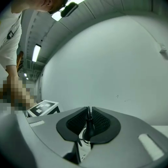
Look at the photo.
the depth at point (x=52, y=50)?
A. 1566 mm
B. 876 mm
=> A
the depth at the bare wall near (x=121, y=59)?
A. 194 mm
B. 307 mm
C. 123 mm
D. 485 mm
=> B
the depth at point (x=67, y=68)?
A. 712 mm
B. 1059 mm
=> A
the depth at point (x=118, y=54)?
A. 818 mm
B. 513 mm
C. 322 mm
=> C
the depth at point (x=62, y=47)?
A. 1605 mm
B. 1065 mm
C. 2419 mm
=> B
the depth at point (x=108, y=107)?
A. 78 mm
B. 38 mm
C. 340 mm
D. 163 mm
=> C
